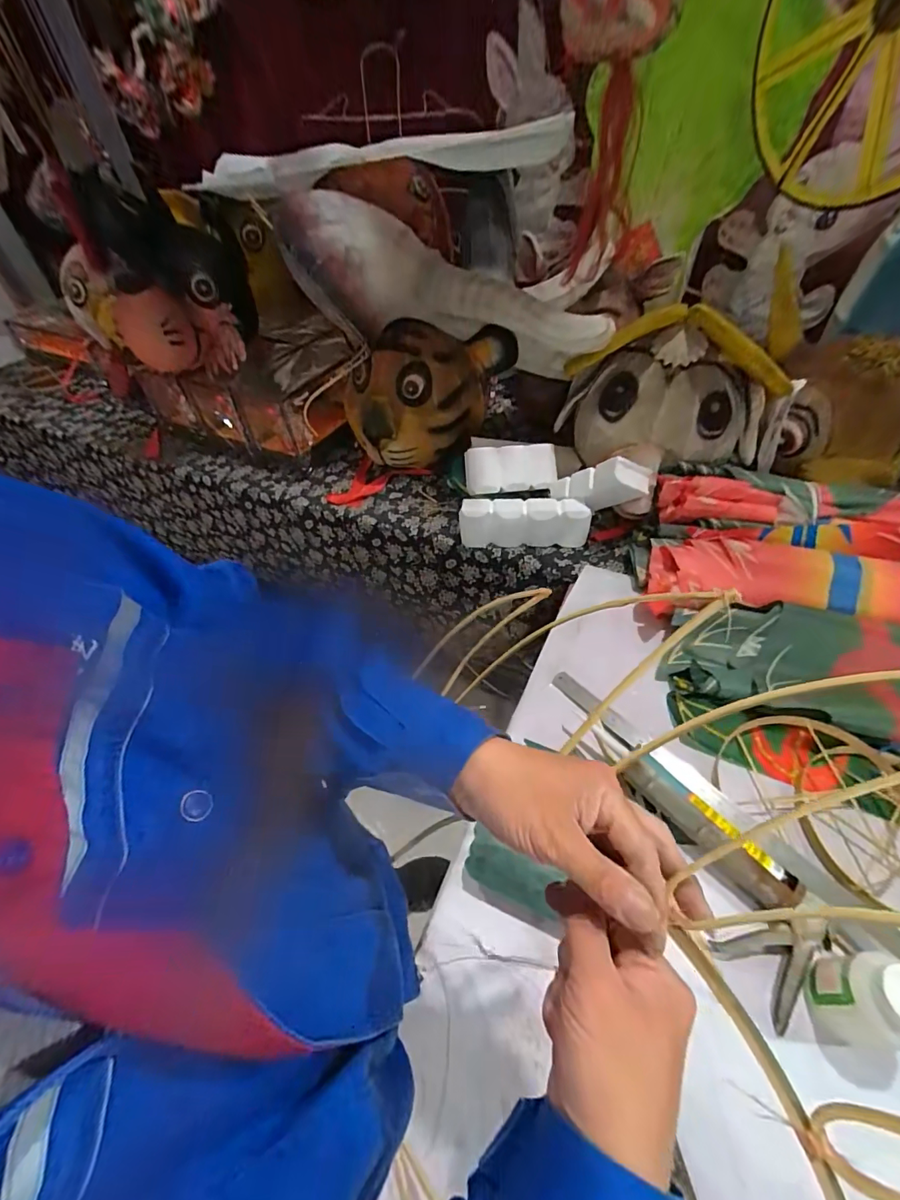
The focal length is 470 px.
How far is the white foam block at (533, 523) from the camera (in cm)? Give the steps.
Endpoints: (458, 523), (590, 523)
True size ≈ 29.3 cm
Size in the image = 590 - 458 = 132 px
Distance = focal length * true size / size in the image = 470 * 29.3 / 132 = 104.3 cm
